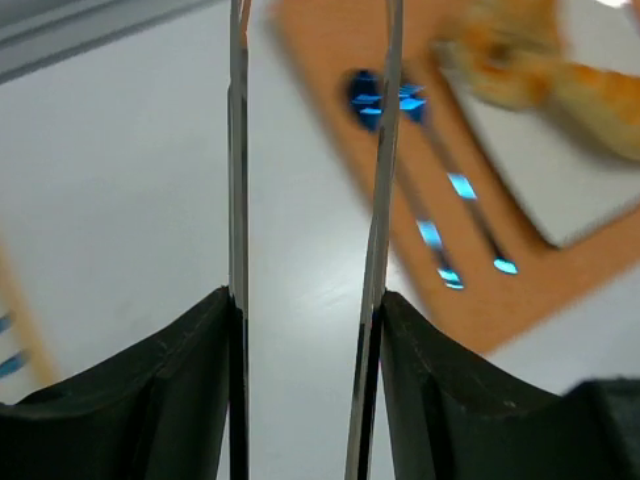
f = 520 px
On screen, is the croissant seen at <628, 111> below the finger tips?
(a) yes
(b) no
(b) no
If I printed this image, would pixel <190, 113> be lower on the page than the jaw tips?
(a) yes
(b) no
(b) no
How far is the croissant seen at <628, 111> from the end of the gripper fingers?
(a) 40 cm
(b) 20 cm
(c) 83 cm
(a) 40 cm
